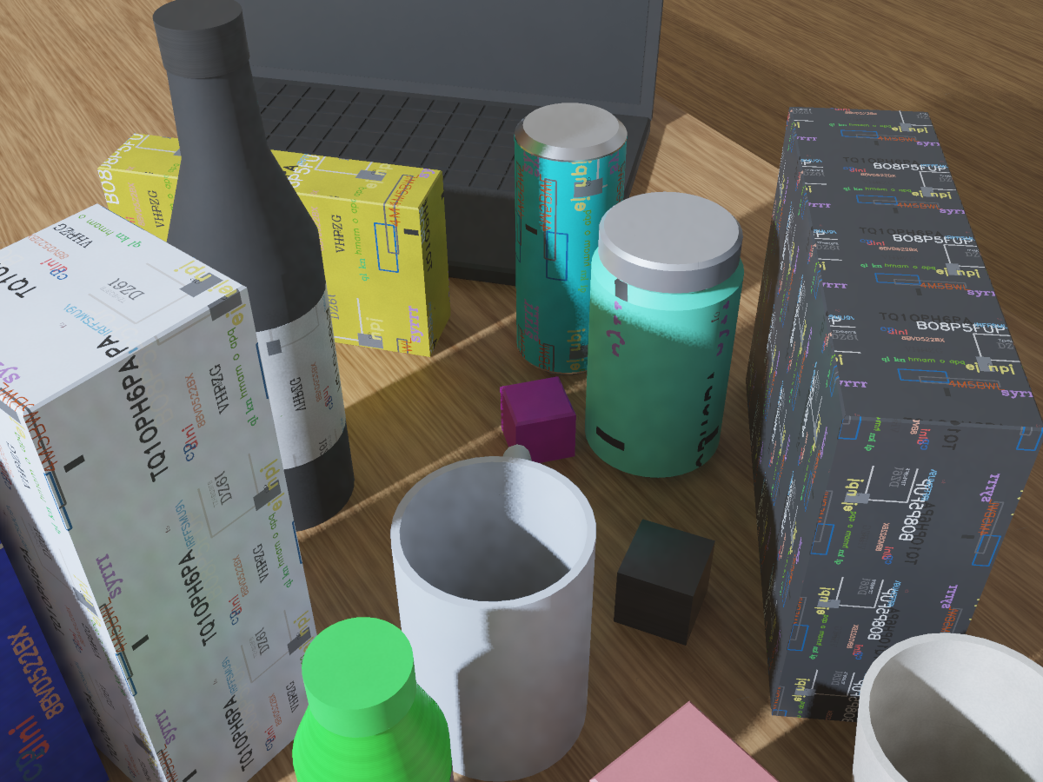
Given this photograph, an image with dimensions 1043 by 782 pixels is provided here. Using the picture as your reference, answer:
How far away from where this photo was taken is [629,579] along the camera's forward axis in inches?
17.91

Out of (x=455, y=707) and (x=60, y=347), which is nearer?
(x=60, y=347)

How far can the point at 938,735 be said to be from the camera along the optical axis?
0.393 m

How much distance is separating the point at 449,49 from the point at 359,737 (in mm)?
603

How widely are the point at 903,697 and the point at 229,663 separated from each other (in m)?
0.227

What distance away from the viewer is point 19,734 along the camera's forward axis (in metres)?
0.372

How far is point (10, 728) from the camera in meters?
0.368

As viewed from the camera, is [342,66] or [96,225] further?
[342,66]

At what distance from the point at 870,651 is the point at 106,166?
0.437 metres

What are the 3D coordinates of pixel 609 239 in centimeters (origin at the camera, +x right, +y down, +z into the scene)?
(3.7, -6.4, 47.4)

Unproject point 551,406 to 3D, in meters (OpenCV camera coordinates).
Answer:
(0.014, 0.007, 0.536)

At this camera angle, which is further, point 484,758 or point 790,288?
point 790,288

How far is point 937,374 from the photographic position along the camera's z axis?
1.160 feet

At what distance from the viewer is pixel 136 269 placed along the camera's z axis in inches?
12.58

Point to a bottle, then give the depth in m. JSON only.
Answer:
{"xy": [256, 244], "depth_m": 0.423}

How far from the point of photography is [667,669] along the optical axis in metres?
0.458

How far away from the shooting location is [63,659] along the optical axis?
15.33 inches

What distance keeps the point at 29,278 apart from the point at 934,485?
0.906 ft

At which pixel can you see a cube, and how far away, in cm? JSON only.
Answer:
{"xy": [663, 581], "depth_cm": 45.2}
